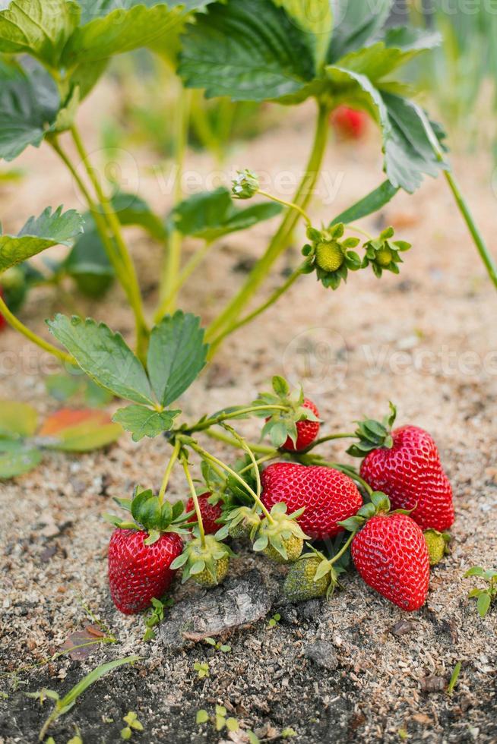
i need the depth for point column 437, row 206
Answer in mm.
614
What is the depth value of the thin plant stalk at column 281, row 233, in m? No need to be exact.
0.45
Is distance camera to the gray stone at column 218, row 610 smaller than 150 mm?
no
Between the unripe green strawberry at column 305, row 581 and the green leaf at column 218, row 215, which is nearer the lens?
unripe green strawberry
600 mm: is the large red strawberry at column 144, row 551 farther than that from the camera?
no
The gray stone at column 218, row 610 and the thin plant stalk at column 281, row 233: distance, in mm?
163
